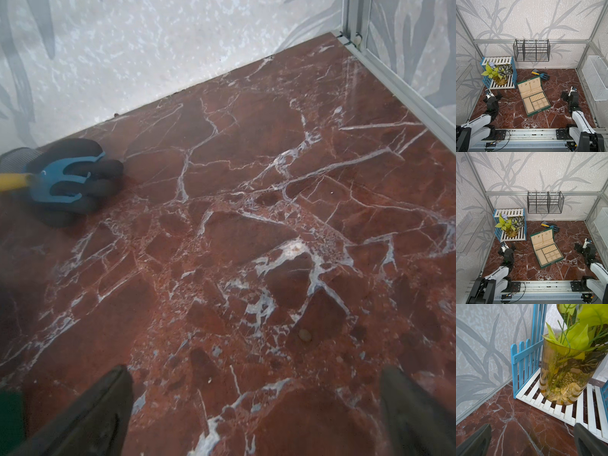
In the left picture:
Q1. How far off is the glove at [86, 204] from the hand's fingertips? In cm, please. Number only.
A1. 29.8

